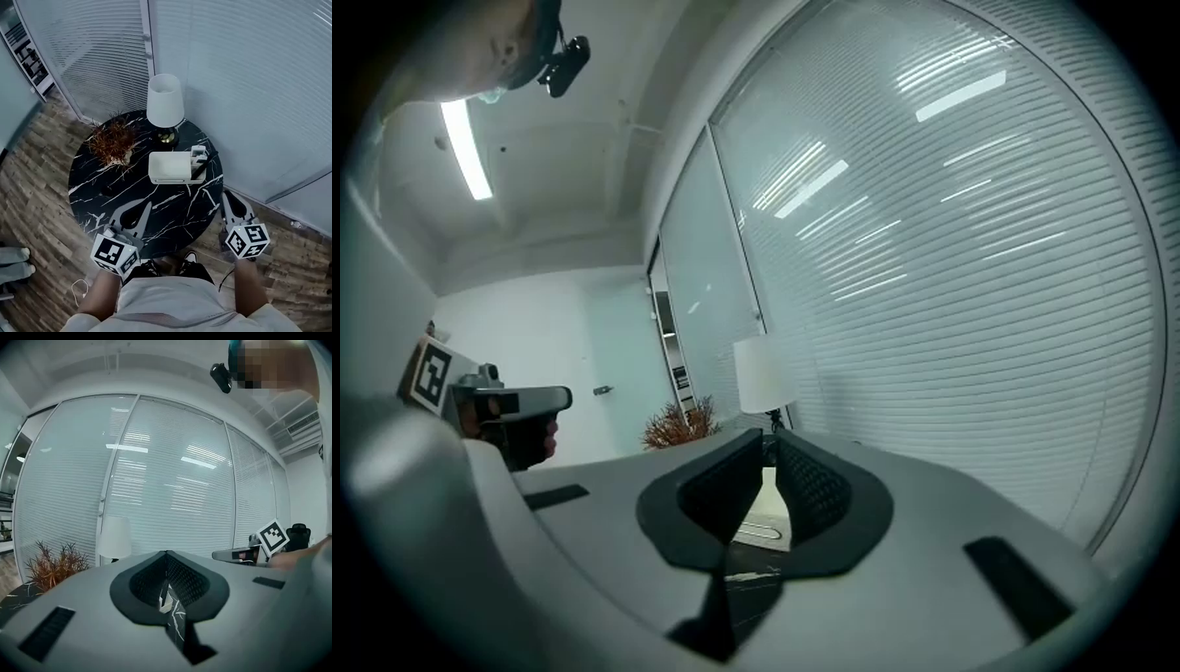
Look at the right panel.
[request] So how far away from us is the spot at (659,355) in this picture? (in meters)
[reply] Close to 2.281m.
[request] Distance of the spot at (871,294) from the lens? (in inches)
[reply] 16.9in.
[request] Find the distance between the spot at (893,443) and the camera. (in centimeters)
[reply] It's 44.3cm away.
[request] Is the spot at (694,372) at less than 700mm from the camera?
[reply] No
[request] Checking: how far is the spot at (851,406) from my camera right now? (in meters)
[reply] I'd estimate 0.526m.
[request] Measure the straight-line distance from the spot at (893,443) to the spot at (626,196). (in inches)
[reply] Roughly 137.3in in a straight line.
